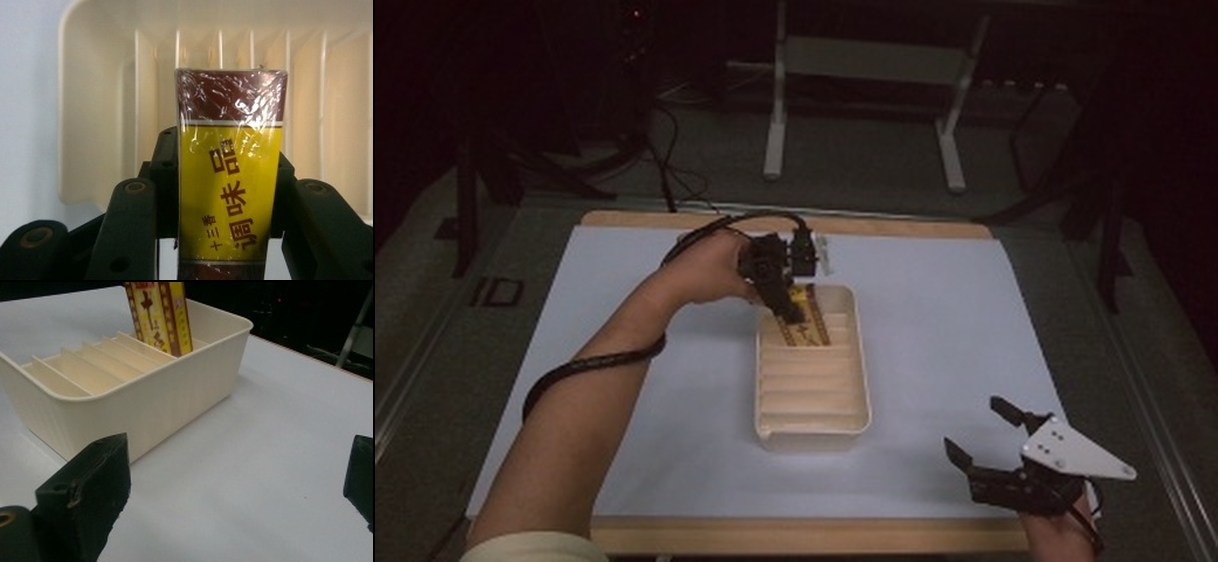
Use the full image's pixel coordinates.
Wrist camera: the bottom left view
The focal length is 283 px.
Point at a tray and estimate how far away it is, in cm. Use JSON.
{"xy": [130, 405], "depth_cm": 20.8}
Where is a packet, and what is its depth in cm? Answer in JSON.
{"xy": [158, 313], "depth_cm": 27.8}
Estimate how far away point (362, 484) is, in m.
0.086
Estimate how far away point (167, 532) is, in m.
0.213
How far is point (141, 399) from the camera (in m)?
0.215
